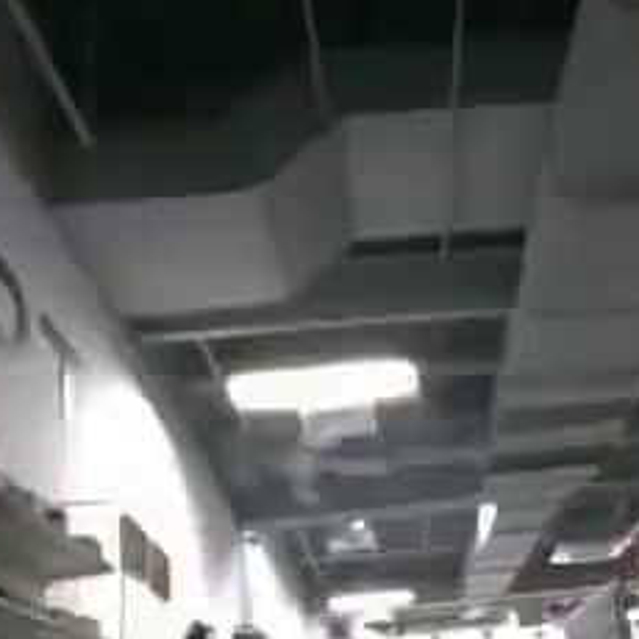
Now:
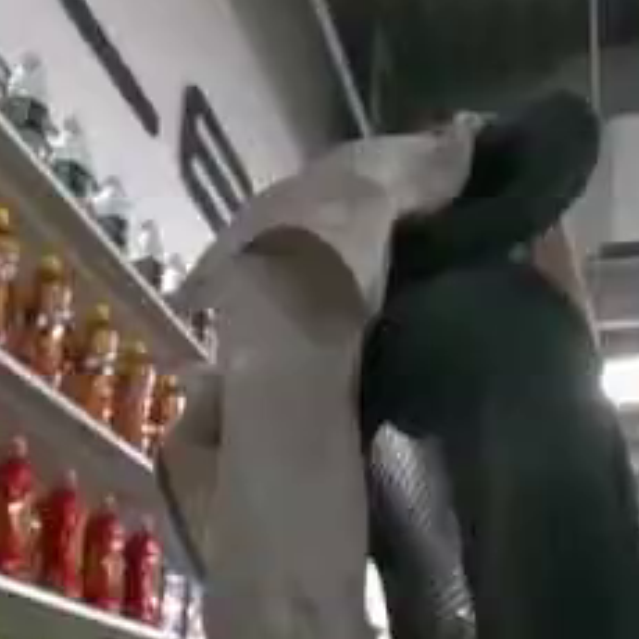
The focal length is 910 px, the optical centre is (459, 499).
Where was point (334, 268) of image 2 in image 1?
moved
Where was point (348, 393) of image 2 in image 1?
moved
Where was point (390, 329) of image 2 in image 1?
moved
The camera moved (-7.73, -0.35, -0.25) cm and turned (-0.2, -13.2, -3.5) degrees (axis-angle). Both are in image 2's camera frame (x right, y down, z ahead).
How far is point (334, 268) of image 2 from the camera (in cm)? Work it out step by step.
Same point in image 1: it moved, so can't triangulate
Depth by eye ≈ 38.5 cm
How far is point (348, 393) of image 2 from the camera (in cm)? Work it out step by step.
Same point in image 1: it moved, so can't triangulate
Depth by eye ≈ 38.7 cm
